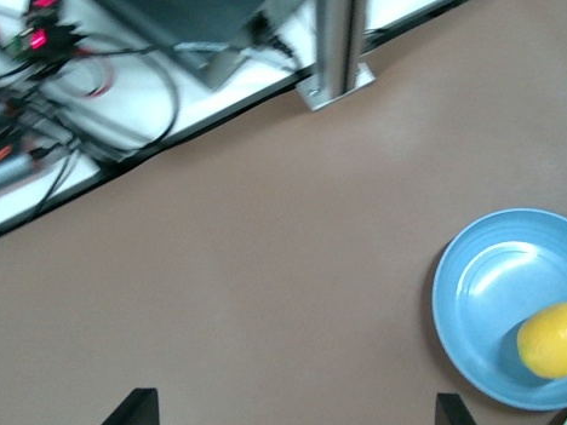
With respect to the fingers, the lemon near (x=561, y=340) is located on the right.
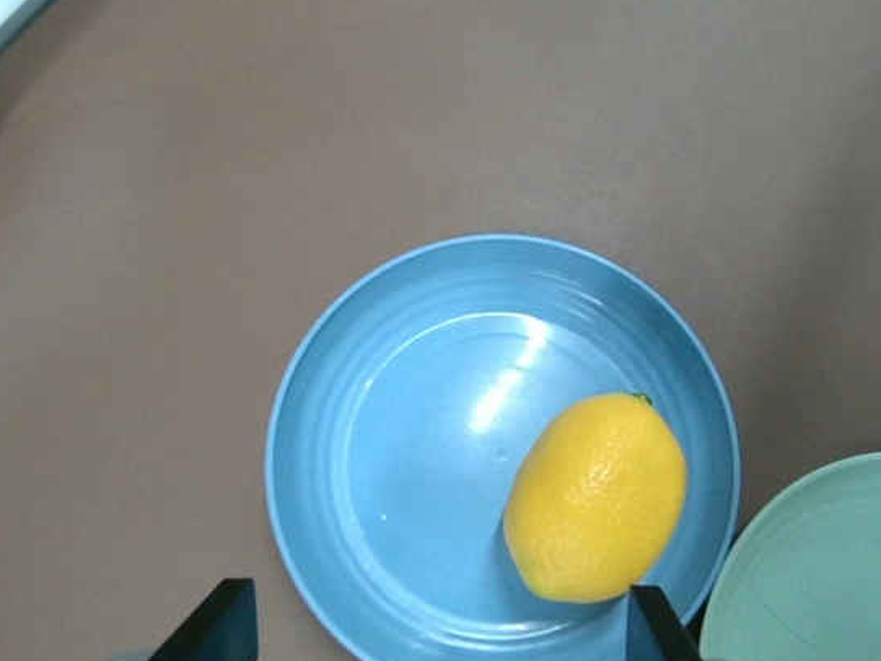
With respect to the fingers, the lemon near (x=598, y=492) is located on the right.
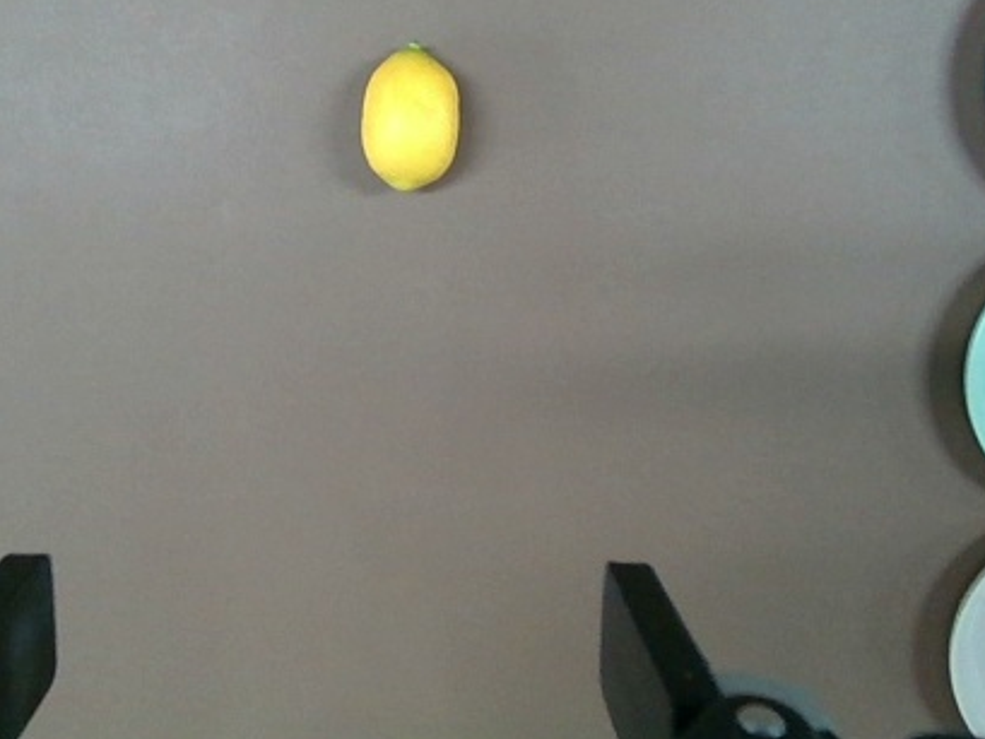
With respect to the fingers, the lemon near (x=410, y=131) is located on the right.
